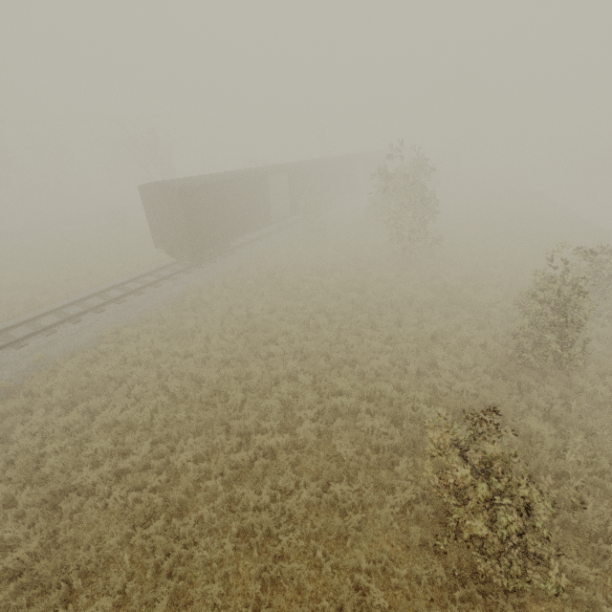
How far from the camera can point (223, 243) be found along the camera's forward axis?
67.1 feet

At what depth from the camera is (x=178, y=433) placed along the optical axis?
351 inches

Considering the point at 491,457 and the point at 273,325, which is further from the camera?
the point at 273,325

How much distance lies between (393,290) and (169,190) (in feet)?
42.4

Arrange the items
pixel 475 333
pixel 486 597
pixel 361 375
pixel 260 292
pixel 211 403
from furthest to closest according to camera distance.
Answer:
pixel 260 292 > pixel 475 333 > pixel 361 375 > pixel 211 403 > pixel 486 597

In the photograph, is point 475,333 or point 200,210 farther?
point 200,210

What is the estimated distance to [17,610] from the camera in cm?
558

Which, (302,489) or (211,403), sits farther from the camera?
(211,403)

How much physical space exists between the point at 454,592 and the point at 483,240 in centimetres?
2209

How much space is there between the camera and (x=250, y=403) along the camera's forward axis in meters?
9.65

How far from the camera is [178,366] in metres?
11.4

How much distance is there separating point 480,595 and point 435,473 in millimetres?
2389

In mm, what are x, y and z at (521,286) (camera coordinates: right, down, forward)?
(11060, -1005, 15695)

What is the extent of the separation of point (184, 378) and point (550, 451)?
10.6 meters

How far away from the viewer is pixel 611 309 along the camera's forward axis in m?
13.3

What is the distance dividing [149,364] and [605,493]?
45.0 feet

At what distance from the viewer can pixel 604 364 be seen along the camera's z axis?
10008 millimetres

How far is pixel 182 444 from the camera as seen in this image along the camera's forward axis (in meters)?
8.30

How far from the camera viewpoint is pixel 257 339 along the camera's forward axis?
477 inches

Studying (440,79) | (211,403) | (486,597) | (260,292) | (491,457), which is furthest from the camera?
(440,79)

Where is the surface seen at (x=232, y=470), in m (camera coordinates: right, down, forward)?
(-1.80, 4.05, 7.52)
